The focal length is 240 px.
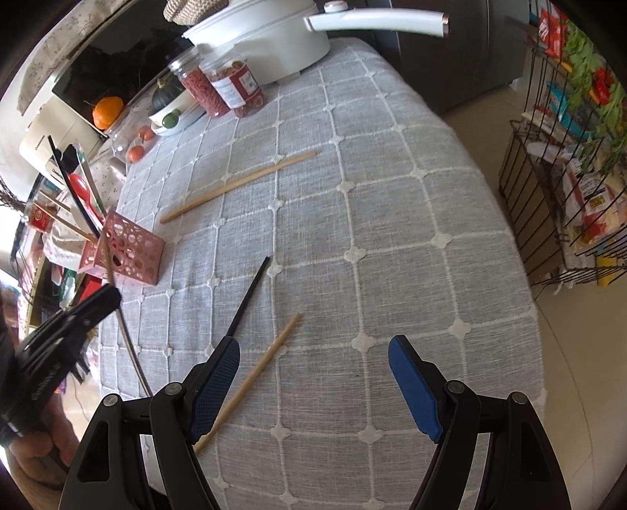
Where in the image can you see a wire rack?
(568, 177)

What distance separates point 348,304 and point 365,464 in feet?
0.417

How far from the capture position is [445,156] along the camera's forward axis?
189mm

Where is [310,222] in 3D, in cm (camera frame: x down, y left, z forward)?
(-4.9, 0.5, 21.6)

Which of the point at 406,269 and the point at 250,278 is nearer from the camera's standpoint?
the point at 406,269

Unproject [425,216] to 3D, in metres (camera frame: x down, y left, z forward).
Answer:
(-0.049, -0.091, 0.181)

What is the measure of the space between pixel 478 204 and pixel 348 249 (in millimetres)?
123

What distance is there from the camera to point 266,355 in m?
0.186

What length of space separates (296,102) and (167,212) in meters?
0.243

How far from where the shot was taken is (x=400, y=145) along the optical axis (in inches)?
8.19

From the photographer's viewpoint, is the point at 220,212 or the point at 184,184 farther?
the point at 184,184

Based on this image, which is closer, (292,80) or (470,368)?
(470,368)

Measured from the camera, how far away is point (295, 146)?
252mm

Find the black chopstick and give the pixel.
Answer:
(244, 301)

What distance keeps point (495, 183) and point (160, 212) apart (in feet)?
2.321

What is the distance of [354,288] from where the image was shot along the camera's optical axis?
0.184 m

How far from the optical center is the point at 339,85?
26.4 cm

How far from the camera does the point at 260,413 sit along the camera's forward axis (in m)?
0.176

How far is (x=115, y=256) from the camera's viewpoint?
0.204 metres
